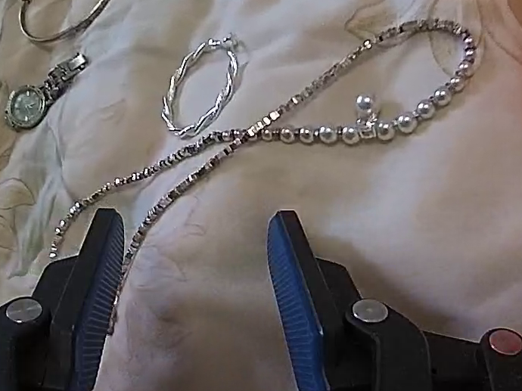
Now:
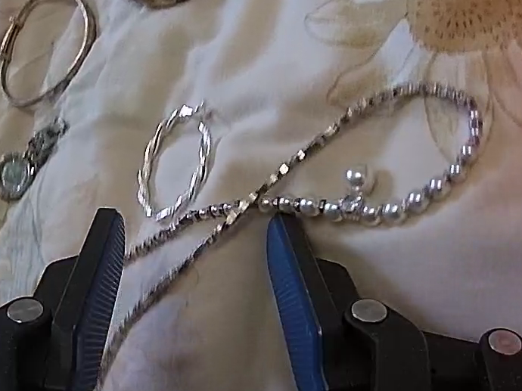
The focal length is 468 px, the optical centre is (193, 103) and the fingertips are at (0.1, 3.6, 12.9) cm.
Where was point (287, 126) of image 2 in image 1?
[309, 50]
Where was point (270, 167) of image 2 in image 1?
[292, 90]
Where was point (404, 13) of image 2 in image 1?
out of view
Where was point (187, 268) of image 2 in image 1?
[206, 174]
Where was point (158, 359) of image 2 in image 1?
[171, 255]
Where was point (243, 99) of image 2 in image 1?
[268, 31]
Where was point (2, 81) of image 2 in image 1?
[21, 19]
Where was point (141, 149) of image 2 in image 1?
[167, 77]
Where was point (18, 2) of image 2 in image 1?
out of view
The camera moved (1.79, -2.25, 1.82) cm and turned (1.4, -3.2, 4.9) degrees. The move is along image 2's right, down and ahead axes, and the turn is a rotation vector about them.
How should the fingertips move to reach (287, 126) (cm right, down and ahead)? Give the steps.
Same point in image 1: (309, 50)
Lens distortion: small
Without the rotation = (309, 50) rotated by (-1.4, 3.2, -4.9) degrees = (332, 50)
Parallax in y = 50 - 126 = -76 px
Pixels from centre = 50 - 103 = -53 px
Depth = (focal length × move down - pixels from centre × move ahead) / parallax = (468 × (-2.25) - (-53) × 1.82) / (-76) = (-1053 - (-96.46)) / (-76) = -956.54 / (-76) = 12.6 cm
Right of the camera = (x - centre x) × depth / focal length = (287 - 193) × 12.6 / 468 = 2.5 cm
Down from the camera = (y - centre y) × depth / focal length = (126 - 103) × 12.6 / 468 = 0.6 cm
Offset = (right, down, depth) - fingertips = (2.5, 0.6, 12.6) - (0.1, 3.6, 12.9) = (2.4, -3.0, -0.3) cm
Is that point where the fingertips would close? no
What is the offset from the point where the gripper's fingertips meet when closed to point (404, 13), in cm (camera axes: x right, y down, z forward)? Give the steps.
Same point in image 1: out of view, so can't triangulate
Depth by eye ≈ 10.9 cm
Right of the camera ≈ 5.4 cm
Down from the camera ≈ -2.3 cm
Offset = (right, down, depth) - fingertips = (5.4, -2.3, 10.9) - (0.1, 3.6, 12.9) = (5.3, -5.9, -2.0) cm
Is that point where the fingertips would close? no
